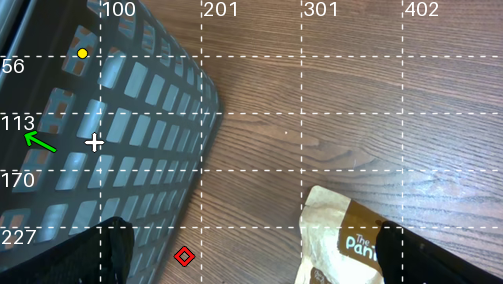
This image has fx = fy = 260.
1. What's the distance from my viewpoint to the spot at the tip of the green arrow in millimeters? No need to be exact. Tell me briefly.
The camera is 130 mm from the spot at the tip of the green arrow.
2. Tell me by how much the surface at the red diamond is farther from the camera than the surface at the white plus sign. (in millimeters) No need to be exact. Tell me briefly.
Estimated 191 mm.
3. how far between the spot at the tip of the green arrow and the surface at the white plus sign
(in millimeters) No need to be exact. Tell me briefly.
It's about 42 mm.
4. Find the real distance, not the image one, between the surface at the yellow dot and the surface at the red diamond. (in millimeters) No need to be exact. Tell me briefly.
Looks like 304 mm.
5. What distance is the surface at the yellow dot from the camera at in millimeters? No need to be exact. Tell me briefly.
Close to 144 mm.
